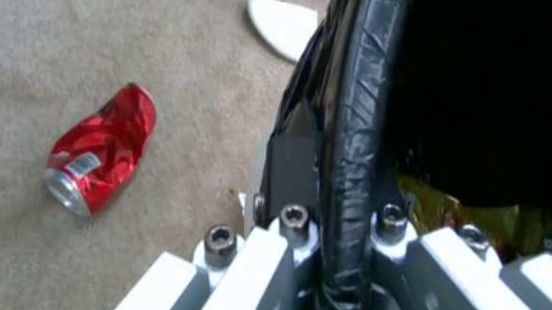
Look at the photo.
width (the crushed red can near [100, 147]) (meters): 0.079
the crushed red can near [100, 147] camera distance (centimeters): 39.2
